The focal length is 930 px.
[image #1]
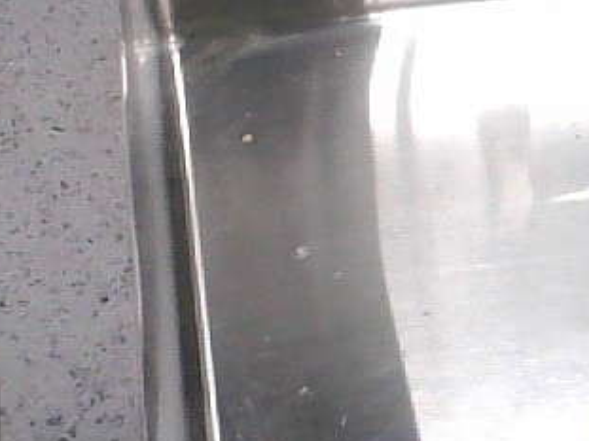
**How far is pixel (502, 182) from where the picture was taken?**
50.8 centimetres

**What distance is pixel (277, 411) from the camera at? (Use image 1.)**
46.0 centimetres

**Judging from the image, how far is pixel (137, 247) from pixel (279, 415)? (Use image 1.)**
20.5 centimetres

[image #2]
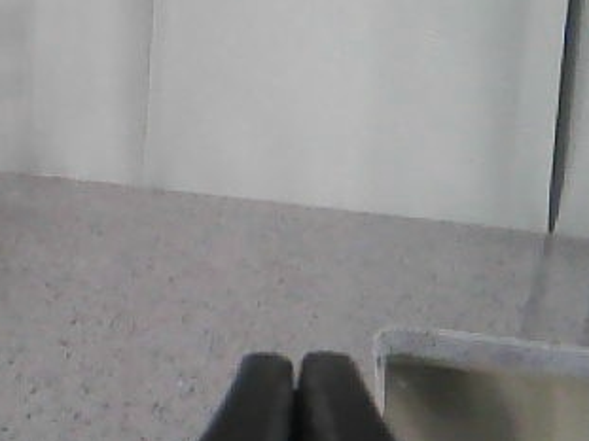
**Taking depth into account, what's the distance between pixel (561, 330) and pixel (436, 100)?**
19.1 centimetres

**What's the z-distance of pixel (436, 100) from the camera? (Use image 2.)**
64.0 centimetres

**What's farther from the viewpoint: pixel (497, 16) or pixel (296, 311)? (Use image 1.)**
pixel (497, 16)

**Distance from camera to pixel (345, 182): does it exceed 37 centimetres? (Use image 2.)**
yes

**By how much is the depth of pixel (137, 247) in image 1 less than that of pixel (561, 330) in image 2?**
24.1 centimetres

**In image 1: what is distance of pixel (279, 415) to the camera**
45.9 centimetres

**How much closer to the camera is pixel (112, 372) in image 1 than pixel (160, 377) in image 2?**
15.2 centimetres

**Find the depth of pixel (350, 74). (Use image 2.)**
63.3 centimetres

